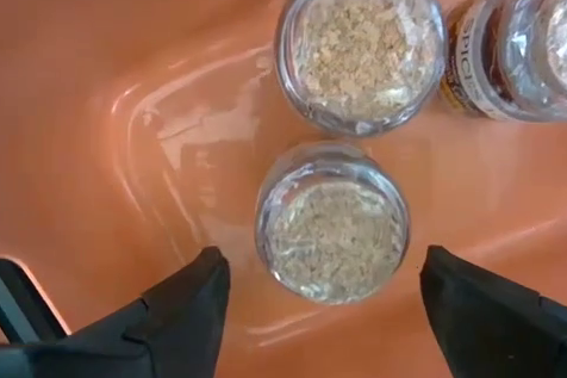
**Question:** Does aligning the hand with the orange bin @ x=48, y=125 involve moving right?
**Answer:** Nope

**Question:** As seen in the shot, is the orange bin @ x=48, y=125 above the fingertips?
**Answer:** Yep

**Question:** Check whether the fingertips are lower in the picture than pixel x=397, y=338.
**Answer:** Nope

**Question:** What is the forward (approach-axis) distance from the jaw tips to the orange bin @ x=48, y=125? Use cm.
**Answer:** 1.8 cm

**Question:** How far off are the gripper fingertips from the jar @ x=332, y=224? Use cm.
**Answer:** 2.5 cm

